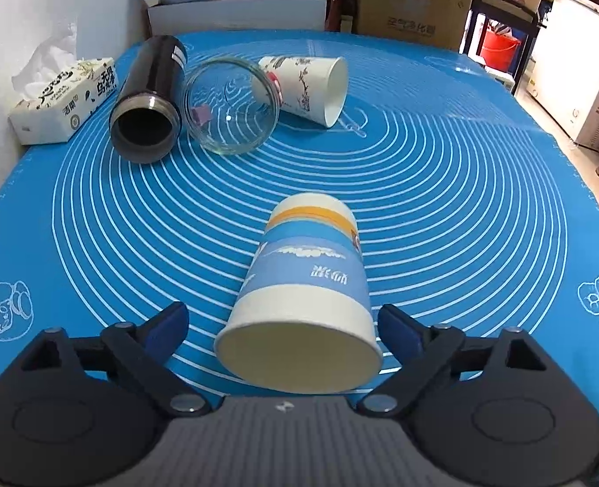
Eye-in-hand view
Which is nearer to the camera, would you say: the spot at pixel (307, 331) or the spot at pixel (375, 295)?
the spot at pixel (307, 331)
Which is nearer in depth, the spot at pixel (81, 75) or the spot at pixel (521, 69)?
the spot at pixel (81, 75)
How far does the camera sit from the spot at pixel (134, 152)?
246 millimetres
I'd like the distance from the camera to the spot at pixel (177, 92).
259 millimetres
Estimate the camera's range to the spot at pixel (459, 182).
266 millimetres
